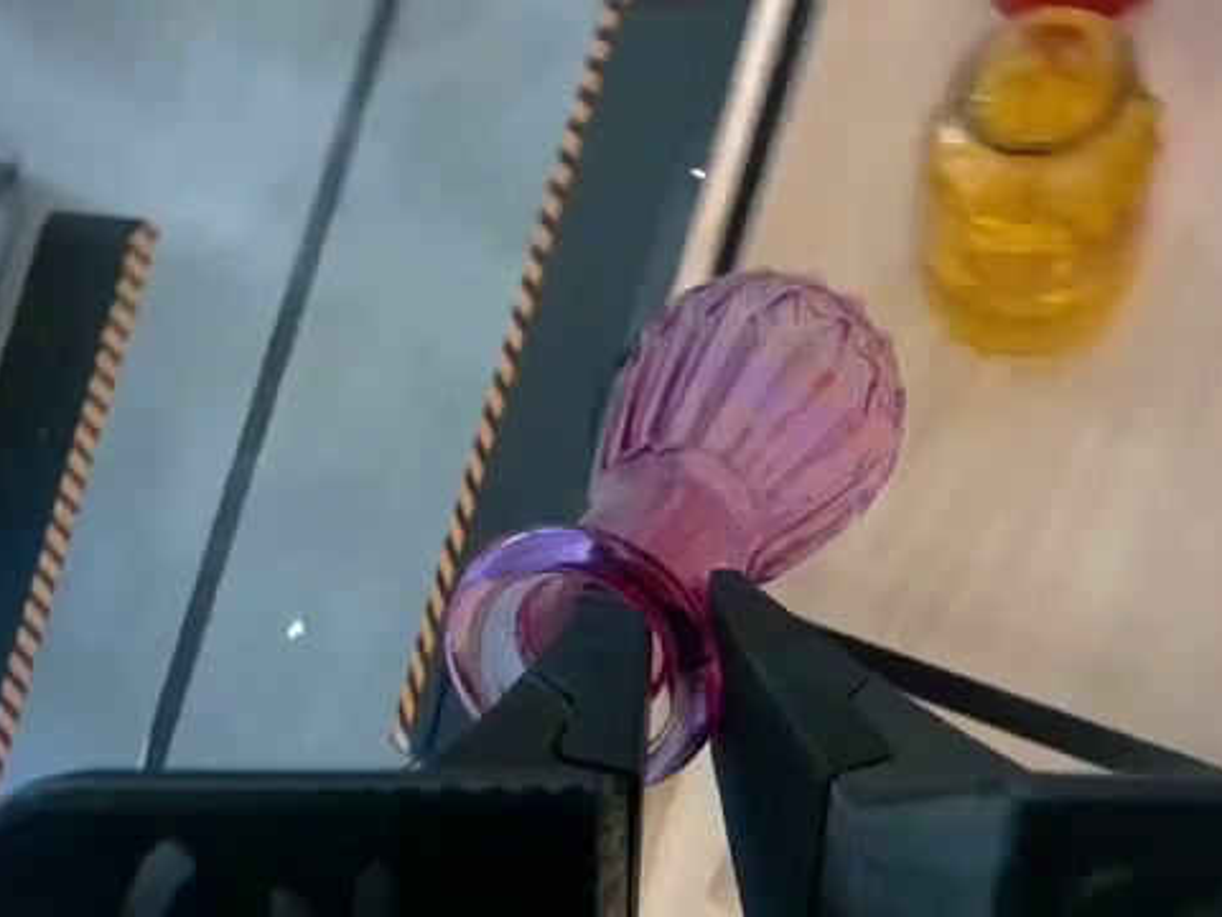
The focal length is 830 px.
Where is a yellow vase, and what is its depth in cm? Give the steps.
Position in the image: (1042, 154)
Endpoints: (929, 167), (1146, 193)
Size in pixels = √((1146 − 929)² + (193 − 167)²) = 219 px
Physical size ≈ 5.3 cm
Depth = focal length × physical size ÷ size in pixels = 830 × 5.3 ÷ 219 = 20.1 cm
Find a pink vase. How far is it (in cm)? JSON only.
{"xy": [752, 429], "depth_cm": 14.2}
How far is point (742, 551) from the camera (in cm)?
12.3
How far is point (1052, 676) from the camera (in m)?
0.253
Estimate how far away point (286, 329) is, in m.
1.838
